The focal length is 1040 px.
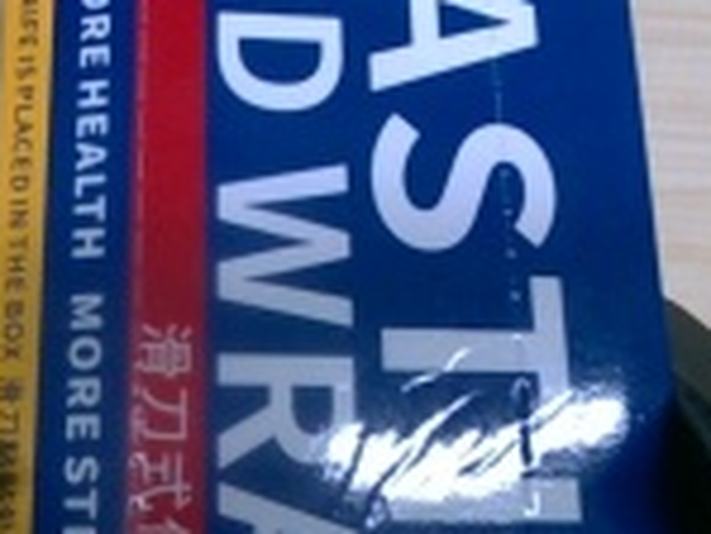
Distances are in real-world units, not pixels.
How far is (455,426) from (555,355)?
11mm

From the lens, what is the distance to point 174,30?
9.0cm

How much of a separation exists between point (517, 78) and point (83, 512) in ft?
0.172

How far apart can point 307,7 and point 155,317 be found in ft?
0.103

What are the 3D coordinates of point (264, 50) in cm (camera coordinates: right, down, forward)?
(-0.8, -1.9, 9.1)

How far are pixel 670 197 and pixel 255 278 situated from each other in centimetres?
33.8

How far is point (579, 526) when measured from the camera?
0.083m

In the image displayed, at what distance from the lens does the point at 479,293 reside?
0.088 meters

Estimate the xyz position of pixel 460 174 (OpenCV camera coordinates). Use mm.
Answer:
(8, -8, 91)

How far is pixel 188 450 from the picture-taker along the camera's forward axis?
7.9 centimetres

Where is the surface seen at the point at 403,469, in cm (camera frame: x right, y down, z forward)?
(0.3, 1.6, 8.2)

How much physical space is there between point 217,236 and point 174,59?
1.7 cm

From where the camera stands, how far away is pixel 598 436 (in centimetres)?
8.7

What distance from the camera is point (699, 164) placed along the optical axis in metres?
0.404

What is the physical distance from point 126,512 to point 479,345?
31mm

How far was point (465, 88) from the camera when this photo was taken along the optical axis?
9.3 centimetres

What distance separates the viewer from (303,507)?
7.9 centimetres

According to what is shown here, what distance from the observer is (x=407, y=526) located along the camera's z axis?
80mm
